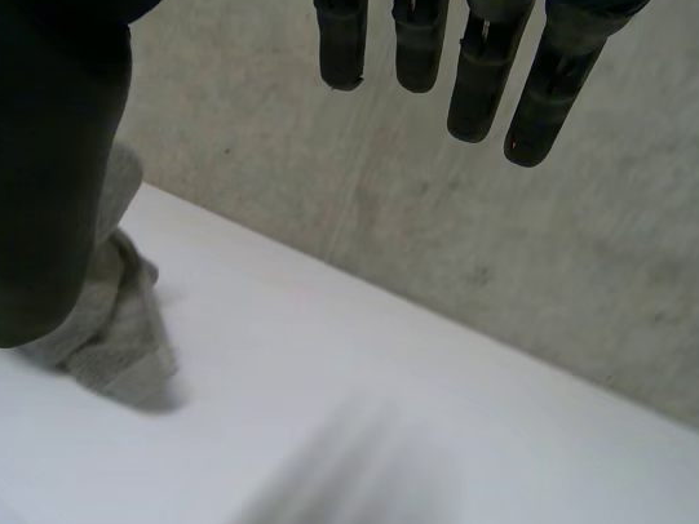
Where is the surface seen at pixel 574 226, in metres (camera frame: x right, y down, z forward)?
(0.267, -0.042, 0.621)

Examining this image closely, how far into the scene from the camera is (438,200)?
2.215ft

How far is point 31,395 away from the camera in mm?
291

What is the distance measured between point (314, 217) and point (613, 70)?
40.8cm

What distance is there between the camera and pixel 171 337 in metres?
0.41

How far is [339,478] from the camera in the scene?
12.70 inches

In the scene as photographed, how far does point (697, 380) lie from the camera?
602mm

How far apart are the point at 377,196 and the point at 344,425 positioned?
1.282 ft

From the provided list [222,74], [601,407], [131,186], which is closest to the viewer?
[131,186]

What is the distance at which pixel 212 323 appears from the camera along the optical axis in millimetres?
460

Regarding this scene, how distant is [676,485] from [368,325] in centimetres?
31.8

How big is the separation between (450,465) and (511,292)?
1.089 ft

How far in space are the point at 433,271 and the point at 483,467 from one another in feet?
1.11

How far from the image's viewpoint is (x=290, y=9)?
705mm

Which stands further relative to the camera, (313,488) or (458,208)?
(458,208)

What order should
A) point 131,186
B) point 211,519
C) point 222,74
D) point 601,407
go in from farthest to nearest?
point 222,74 > point 601,407 > point 131,186 > point 211,519

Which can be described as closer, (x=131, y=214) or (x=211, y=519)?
(x=211, y=519)

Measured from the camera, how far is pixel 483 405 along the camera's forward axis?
48.5cm

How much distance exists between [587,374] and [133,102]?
0.79 metres

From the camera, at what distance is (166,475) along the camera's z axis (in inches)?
10.86

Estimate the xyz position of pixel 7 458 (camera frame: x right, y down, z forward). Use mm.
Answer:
(-176, 101, 248)

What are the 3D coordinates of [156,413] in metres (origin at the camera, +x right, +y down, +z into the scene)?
(-0.123, 0.097, 0.316)
